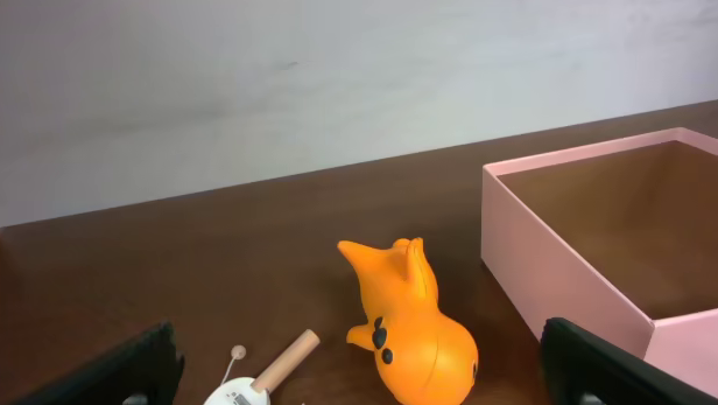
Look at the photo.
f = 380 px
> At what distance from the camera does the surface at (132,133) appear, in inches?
22.8 in
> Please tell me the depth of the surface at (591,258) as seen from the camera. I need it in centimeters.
34.6 cm
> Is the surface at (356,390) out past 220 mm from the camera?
Yes
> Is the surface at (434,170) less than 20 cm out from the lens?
No
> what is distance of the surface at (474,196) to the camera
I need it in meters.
0.479 m
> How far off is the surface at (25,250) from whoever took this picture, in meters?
0.546 m
